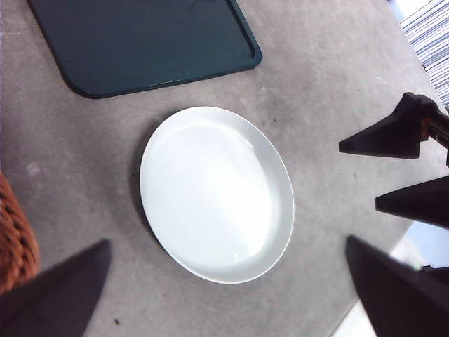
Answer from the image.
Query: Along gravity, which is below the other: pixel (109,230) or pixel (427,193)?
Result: pixel (109,230)
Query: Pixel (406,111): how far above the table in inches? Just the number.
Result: 7.1
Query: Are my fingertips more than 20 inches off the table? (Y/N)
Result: N
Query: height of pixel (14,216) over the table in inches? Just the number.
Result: 2.6
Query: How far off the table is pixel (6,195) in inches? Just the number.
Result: 2.6
